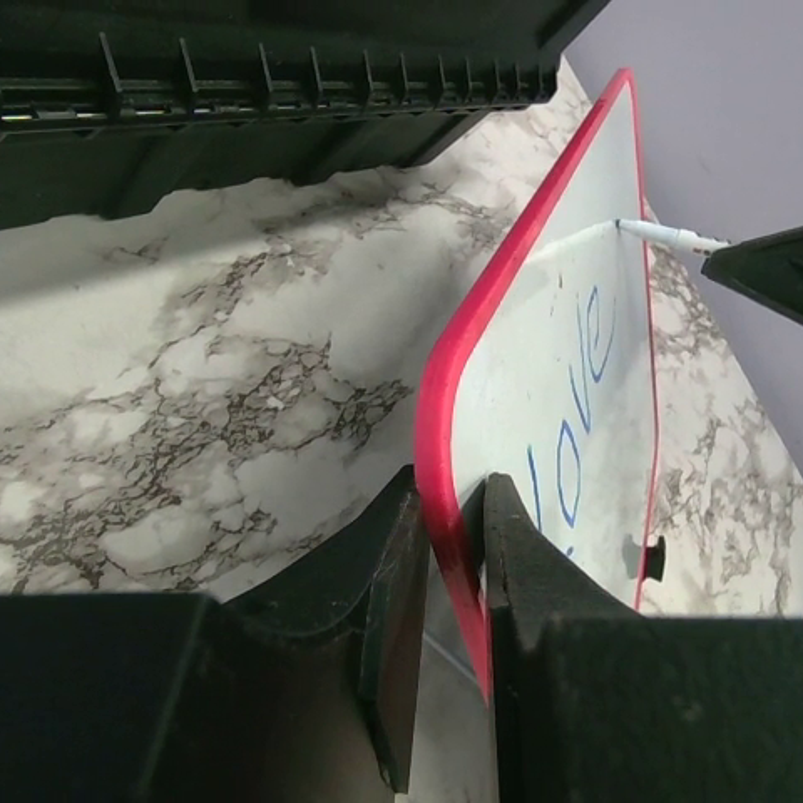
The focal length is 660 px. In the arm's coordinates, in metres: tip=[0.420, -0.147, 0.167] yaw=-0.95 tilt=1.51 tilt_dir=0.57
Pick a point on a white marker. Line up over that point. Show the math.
White marker: at (671, 238)
Going straight down, the gripper lands at: (188, 635)
Gap right in the picture ≈ 0.128 m
Gap up in the picture ≈ 0.180 m
Picture right, in the arm's axes = (cos(yaw), sin(yaw)) = (cos(-0.95), sin(-0.95)) = (0.582, -0.813)
Picture up, in the arm's axes = (-sin(yaw), cos(yaw)) = (0.813, 0.582)
Move = gap right × picture right + gap up × picture up = 0.128 × (0.582, -0.813) + 0.180 × (0.813, 0.582) = (0.221, 0.001) m
Target = tip + move = (0.420, -0.147) + (0.221, 0.001) = (0.641, -0.146) m
Distance to move = √(0.221² + 0.001²) = 0.221 m
Lined up before moving (within 0.02 m)? 0.221 ≥ 0.02, so no
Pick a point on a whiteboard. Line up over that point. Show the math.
Whiteboard: at (537, 385)
Going straight down, the gripper lands at: (188, 635)
Gap right in the picture ≈ 0.027 m
Gap up in the picture ≈ 0.041 m
Picture right, in the arm's axes = (cos(yaw), sin(yaw)) = (cos(-0.95), sin(-0.95)) = (0.582, -0.813)
Picture up, in the arm's axes = (-sin(yaw), cos(yaw)) = (0.813, 0.582)
Move = gap right × picture right + gap up × picture up = 0.027 × (0.582, -0.813) + 0.041 × (0.813, 0.582) = (0.049, 0.002) m
Target = tip + move = (0.420, -0.147) + (0.049, 0.002) = (0.469, -0.145) m
Distance to move = √(0.049² + 0.002²) = 0.049 m
Lined up before moving (within 0.02 m)? 0.049 ≥ 0.02, so no
